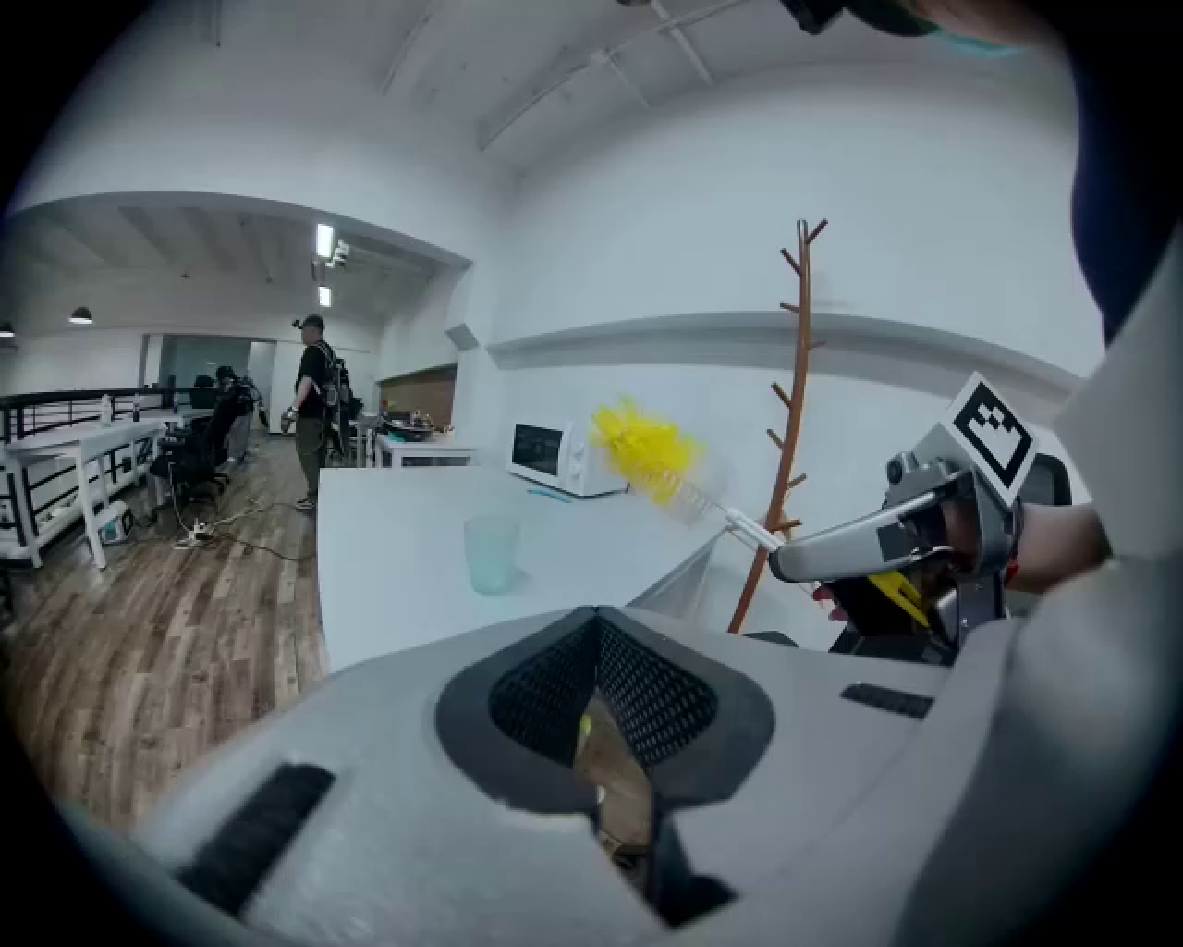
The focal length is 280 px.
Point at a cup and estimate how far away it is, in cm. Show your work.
Location: (494, 553)
Endpoints: (467, 558), (518, 550)
Span in pixels = √((518 - 467)² + (558 - 550)²) = 52 px
Actual span ≈ 7.0 cm
Distance from the camera = focal length × actual span / span in pixels = 280 × 7.0 / 52 = 37.7 cm
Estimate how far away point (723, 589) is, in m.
1.02
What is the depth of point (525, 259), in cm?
161.5
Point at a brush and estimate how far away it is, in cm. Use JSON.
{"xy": [646, 450], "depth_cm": 20.4}
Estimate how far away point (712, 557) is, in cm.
105.0
